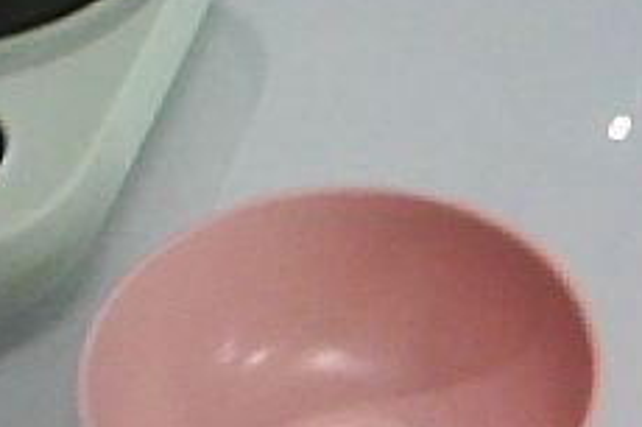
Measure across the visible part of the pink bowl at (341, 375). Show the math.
Real size ≈ 13.7 cm
Opposite edges: (79, 399), (596, 356)
Apparent size = √((596 − 79)² + (399 − 356)²) = 519 px
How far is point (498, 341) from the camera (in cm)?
40.2
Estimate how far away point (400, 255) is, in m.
0.400
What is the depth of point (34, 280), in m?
0.404
